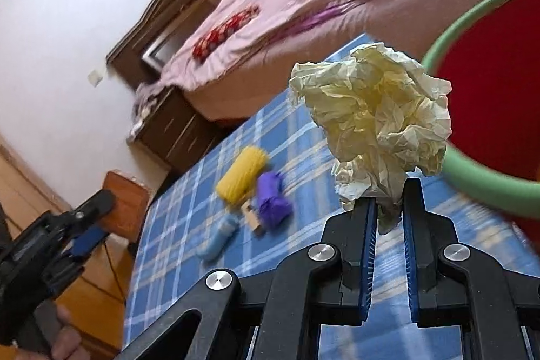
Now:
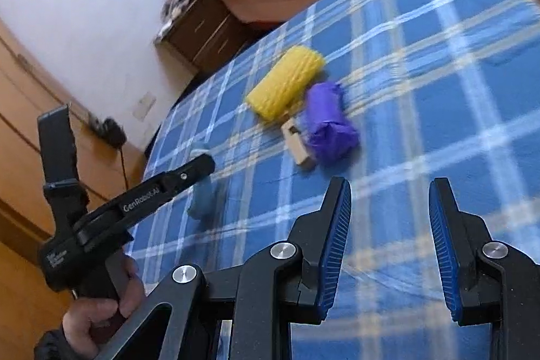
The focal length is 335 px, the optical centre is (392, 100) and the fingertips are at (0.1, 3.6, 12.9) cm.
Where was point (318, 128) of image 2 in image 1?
[263, 202]
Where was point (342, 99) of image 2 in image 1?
[281, 183]
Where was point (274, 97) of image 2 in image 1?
[235, 185]
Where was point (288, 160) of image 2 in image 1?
[248, 230]
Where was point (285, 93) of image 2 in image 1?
[242, 182]
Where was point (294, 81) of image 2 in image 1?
[248, 173]
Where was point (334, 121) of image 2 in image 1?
[274, 197]
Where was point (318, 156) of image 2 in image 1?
[265, 223]
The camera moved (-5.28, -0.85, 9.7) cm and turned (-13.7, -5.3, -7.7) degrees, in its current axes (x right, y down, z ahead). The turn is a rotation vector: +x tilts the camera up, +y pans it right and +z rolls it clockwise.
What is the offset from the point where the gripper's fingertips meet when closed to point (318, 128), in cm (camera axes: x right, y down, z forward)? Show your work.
In image 1: (263, 202)
Lens distortion: too large to triangulate
Estimated depth ≈ 21.0 cm
Right of the camera = (x − centre x) × depth ÷ focal length = (318 − 392) × 21.0 ÷ 335 = -4.6 cm
Down from the camera = (y − centre y) × depth ÷ focal length = (128 − 100) × 21.0 ÷ 335 = 1.8 cm
Offset = (right, down, depth) − fingertips = (-4.6, 1.8, 21.0) − (0.1, 3.6, 12.9) = (-4.7, -1.8, 8.1) cm
Between the fingers? no
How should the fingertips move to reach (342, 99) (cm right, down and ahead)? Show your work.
In image 1: (281, 183)
Lens distortion: too large to triangulate
Estimated depth ≈ 26.1 cm
Right of the camera = (x − centre x) × depth ÷ focal length = (342 − 392) × 26.1 ÷ 335 = -3.9 cm
Down from the camera = (y − centre y) × depth ÷ focal length = (99 − 100) × 26.1 ÷ 335 = -0.1 cm
Offset = (right, down, depth) − fingertips = (-3.9, -0.1, 26.1) − (0.1, 3.6, 12.9) = (-4.0, -3.7, 13.2) cm
Between the fingers? no
